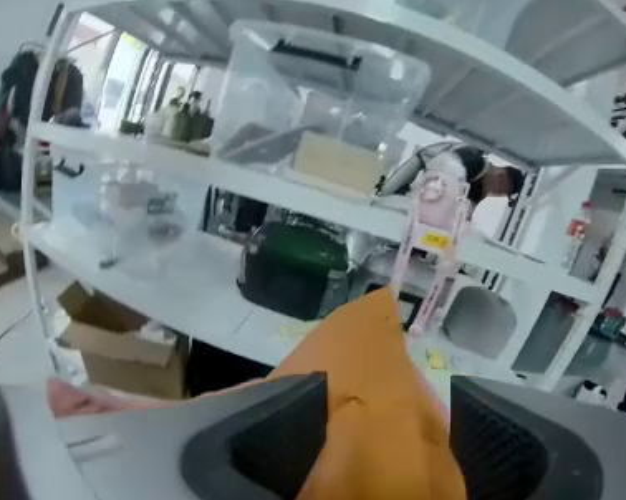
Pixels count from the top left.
### What is the depth value of the point at (610, 181), in centimeters? A rough figure will do.
215 centimeters.

### What's the depth of the point at (601, 368) in this frame, in centimeters? A rough figure will do.
166 centimeters.

### Which has the lower depth value, the point at (514, 95) or the point at (601, 184)?
The point at (514, 95).

### What's the depth of the point at (350, 131) in this frame, in centimeters? A rough figure will do.
46 centimeters.

### From the camera's viewpoint, is the point at (444, 348) closer in than the point at (249, 73)?
Nope.

### How far would I have to move to get from the point at (350, 131) to the point at (601, 184) in a straight line, in centimeters? A rough figure will do.
498 centimeters.

### Distance between the point at (444, 348) and the point at (610, 181) please
(Unit: centimeters) A rough figure will do.
472 centimeters.

